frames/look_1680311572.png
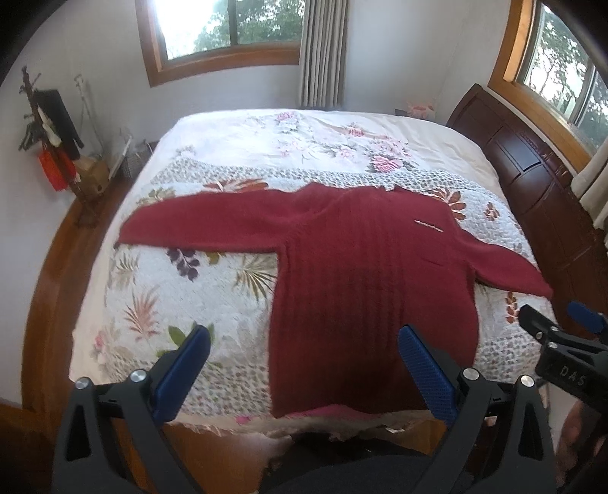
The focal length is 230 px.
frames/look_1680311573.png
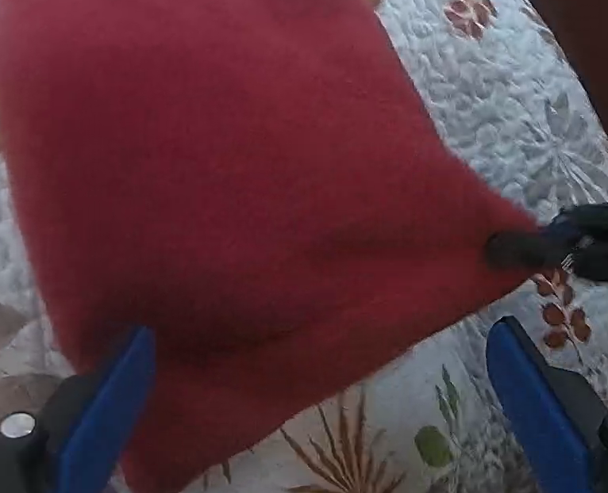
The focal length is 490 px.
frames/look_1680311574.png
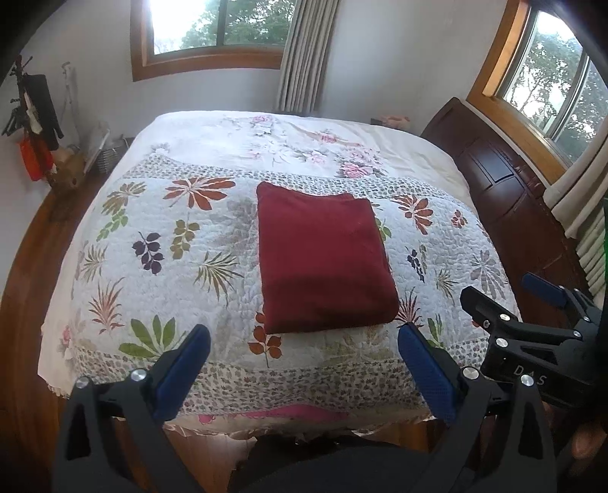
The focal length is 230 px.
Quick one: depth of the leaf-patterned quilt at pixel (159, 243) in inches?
roughly 16.7 inches
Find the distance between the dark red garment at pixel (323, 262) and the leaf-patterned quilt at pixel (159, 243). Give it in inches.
roughly 13.6 inches
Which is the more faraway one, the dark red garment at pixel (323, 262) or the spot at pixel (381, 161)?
the spot at pixel (381, 161)
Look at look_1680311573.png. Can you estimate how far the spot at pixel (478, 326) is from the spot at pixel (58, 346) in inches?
roughly 13.3 inches
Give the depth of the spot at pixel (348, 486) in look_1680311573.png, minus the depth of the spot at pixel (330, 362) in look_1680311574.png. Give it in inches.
-5.4 inches
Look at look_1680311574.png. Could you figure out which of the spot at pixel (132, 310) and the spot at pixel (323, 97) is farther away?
the spot at pixel (323, 97)
